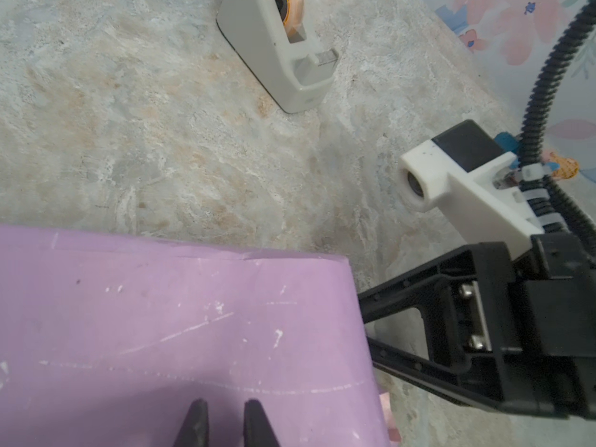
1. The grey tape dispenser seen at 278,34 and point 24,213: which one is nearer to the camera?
point 24,213
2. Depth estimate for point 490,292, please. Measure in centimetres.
16.0
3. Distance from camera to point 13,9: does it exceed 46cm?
No
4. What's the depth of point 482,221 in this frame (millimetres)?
190
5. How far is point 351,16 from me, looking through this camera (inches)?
16.6
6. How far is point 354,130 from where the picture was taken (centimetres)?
32.9
